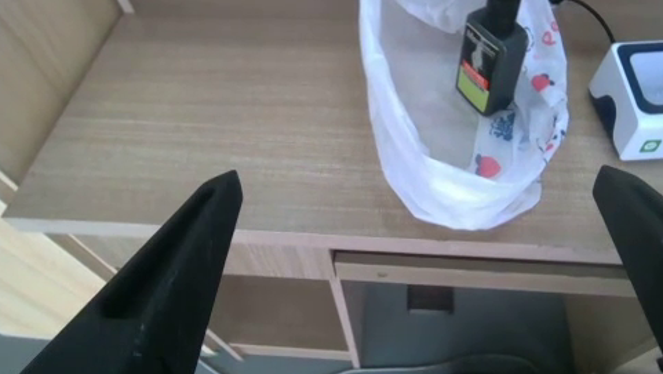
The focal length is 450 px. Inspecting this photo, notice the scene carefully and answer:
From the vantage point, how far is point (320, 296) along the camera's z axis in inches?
38.36

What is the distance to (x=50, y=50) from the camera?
0.531 m

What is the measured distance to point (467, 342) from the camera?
1.006 metres

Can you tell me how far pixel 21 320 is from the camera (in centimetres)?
93.1

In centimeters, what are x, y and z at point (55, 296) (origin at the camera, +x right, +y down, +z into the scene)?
(-43.5, 17.4, 75.7)

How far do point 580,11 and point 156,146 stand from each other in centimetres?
55.0

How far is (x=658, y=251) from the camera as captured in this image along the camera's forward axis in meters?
0.091

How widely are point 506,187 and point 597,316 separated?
27.96 inches

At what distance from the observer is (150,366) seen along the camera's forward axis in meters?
0.081

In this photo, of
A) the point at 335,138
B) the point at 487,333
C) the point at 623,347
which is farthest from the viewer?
the point at 487,333

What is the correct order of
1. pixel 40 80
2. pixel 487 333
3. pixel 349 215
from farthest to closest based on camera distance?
pixel 487 333, pixel 40 80, pixel 349 215

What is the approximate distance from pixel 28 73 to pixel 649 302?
1.902ft

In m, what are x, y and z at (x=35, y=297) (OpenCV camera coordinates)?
(-0.481, 0.181, 0.781)

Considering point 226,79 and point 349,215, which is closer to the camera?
point 349,215

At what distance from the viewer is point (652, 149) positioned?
41.9cm

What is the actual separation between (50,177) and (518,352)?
94.7cm

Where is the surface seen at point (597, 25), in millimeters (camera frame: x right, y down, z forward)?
(341, -207, 559)

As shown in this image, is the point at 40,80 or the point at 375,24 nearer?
the point at 375,24

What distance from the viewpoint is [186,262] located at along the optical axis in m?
0.096

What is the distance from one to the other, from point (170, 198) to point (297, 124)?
0.147 metres

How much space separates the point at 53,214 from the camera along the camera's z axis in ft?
1.494

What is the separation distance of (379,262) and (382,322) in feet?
2.005

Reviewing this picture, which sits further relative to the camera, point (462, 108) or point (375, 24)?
point (462, 108)
